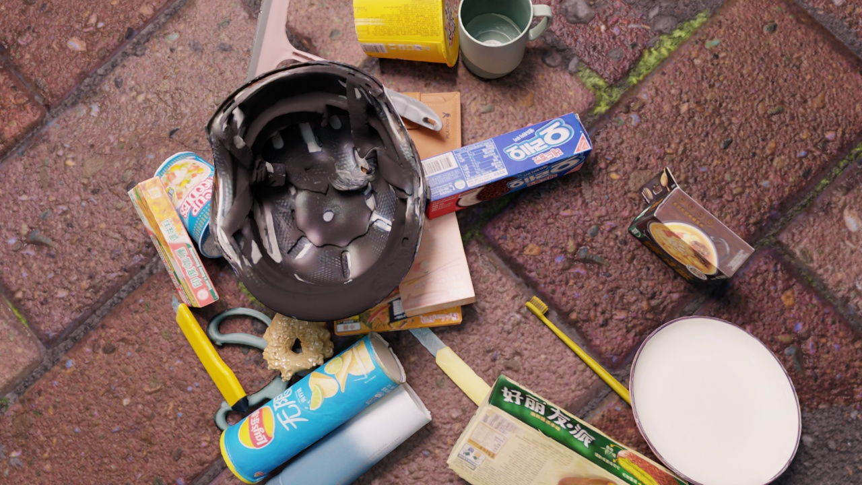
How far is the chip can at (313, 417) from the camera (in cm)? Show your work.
Edges: (226, 464), (394, 353)
Physical size across the view ≈ 22.7 cm
Apparent size = √((394 - 226)² + (464 - 353)²) = 201 px
Focal length ≈ 620 px
Distance = focal length × physical size / apparent size = 620 × 22.7 / 201 = 70.0 cm
